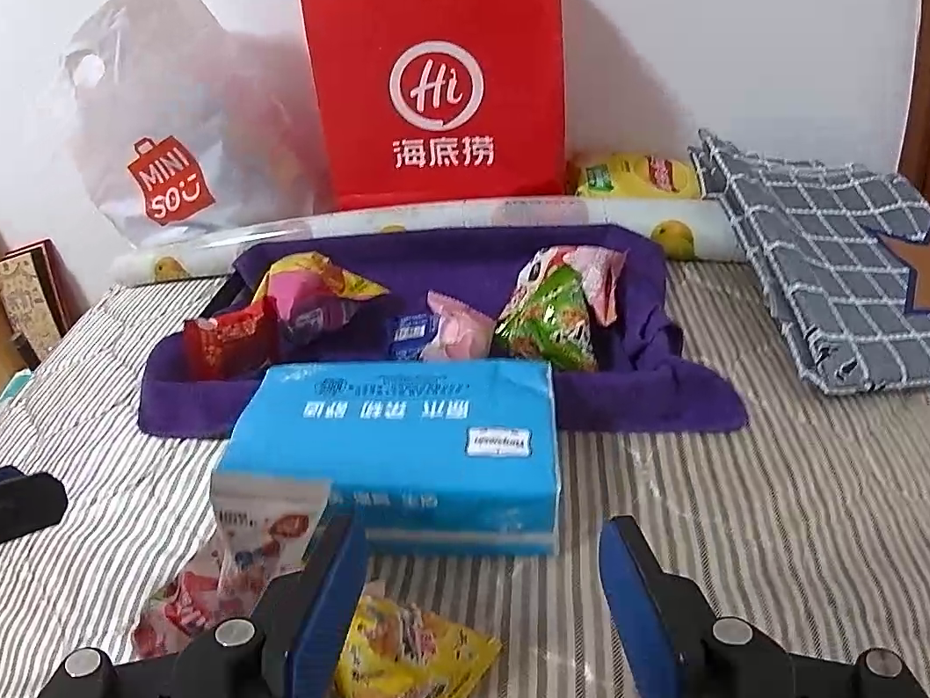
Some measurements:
Prompt: How wide is the blue tissue pack at (x=445, y=455), so I know how far to open the claw?
Response: 9.3 cm

Prompt: From the camera's point of view, which is nearer: the blue tissue pack at (x=445, y=455) or the red paper bag at (x=439, y=62)?
Response: the blue tissue pack

Prompt: Work out how far the purple cloth at (x=645, y=384) is from the red paper bag at (x=439, y=62).
Response: 33.0 cm

